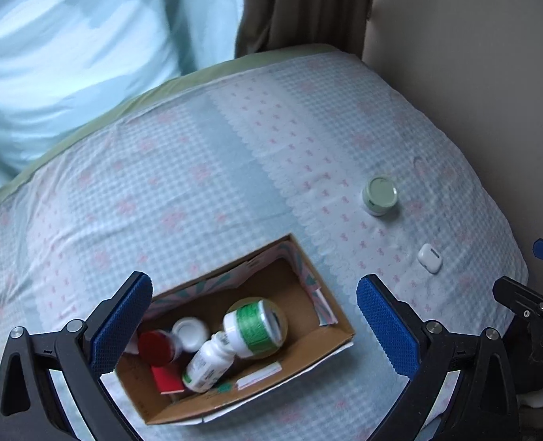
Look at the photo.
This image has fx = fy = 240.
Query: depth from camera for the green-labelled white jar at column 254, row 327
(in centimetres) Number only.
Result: 27.8
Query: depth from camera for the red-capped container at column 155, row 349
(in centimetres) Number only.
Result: 26.6
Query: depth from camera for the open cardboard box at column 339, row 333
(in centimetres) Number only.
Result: 29.9
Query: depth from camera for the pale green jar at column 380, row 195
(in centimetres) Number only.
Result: 42.1
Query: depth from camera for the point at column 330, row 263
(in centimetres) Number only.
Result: 41.3
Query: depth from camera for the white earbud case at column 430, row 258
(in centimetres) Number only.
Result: 40.1
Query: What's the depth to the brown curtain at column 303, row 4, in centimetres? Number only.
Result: 54.7
